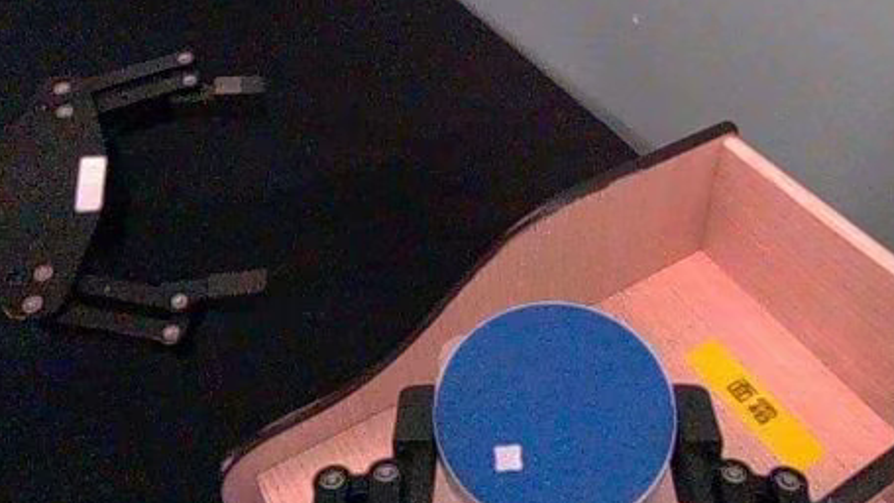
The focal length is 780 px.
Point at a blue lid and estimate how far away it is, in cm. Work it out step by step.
Pixel: (557, 417)
Edges: (433, 418), (676, 418)
Size in the image = 676 - 433 = 243 px
Real size ≈ 4.6 cm
Distance = focal length * real size / size in the image = 780 * 4.6 / 243 = 14.8 cm
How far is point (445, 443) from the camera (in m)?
0.14
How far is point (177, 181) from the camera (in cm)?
45.7
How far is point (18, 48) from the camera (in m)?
0.58
